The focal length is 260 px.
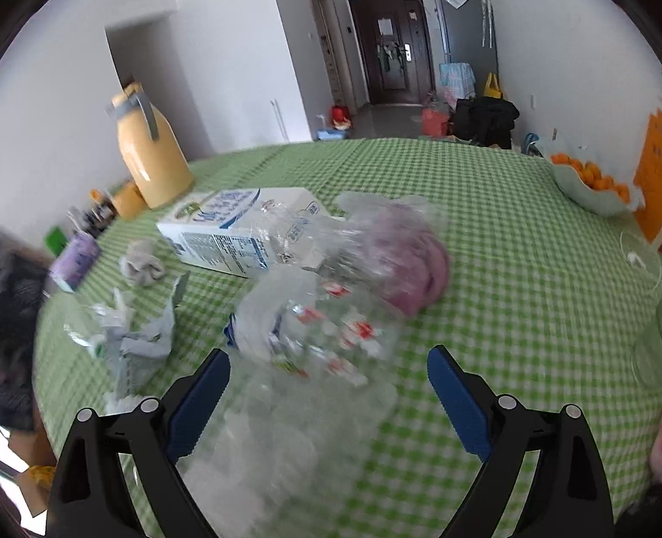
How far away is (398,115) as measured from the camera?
3.240 metres

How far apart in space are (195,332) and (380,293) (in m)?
0.189

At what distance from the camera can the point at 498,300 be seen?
199 mm

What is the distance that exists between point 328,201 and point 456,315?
234 millimetres

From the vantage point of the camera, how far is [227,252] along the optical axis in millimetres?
259

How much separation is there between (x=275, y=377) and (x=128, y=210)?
0.649 metres

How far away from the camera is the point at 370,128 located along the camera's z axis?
286.9 cm

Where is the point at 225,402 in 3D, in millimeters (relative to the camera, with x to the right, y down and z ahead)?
(-86, 108, 182)

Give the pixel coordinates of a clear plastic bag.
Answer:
[313,334]

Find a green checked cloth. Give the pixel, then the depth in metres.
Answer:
(480, 231), 0.263 metres

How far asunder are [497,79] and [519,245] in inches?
106.07

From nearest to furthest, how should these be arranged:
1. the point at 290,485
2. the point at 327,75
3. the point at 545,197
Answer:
the point at 290,485 → the point at 545,197 → the point at 327,75

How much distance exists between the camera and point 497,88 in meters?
1.665

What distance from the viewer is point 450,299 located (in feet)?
0.694

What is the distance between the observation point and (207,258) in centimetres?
28.9

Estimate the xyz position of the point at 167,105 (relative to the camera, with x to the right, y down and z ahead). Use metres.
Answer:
(-2.350, -2.379, 2.722)

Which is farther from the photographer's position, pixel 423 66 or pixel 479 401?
pixel 423 66

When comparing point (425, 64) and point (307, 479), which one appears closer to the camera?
point (307, 479)

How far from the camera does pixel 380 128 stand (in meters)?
2.850
